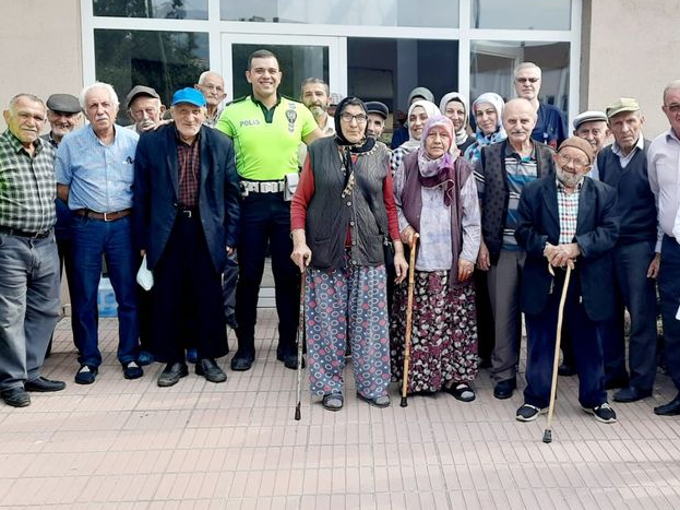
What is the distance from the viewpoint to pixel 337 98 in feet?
23.8

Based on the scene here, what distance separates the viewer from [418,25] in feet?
25.1

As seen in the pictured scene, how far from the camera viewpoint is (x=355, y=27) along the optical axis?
7.56 metres

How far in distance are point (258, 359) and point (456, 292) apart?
175cm

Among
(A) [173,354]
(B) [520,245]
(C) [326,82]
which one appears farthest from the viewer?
(C) [326,82]

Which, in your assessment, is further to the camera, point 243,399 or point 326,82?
point 326,82

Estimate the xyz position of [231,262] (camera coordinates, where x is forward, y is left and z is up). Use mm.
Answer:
(6271, 867, -61)

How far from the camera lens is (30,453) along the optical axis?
14.0 feet

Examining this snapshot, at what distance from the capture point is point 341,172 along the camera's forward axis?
185 inches

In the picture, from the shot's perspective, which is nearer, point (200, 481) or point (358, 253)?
point (200, 481)

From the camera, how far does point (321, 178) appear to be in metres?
4.71

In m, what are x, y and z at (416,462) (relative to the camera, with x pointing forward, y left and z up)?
(4.01, -0.40, -1.08)

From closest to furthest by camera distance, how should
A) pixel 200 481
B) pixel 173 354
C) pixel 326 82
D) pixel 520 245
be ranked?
1. pixel 200 481
2. pixel 520 245
3. pixel 173 354
4. pixel 326 82

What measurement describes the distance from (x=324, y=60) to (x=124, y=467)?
477cm

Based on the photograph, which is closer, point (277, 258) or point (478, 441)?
point (478, 441)

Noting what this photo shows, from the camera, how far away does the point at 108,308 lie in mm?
7186

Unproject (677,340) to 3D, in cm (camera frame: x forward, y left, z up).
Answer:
(461, -205, -52)

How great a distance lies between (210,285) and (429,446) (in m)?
1.96

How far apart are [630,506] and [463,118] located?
3063 millimetres

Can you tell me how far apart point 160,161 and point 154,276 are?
79 cm

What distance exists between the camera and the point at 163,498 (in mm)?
3702

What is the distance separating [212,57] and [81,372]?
3445 mm

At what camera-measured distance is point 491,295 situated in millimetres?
5018
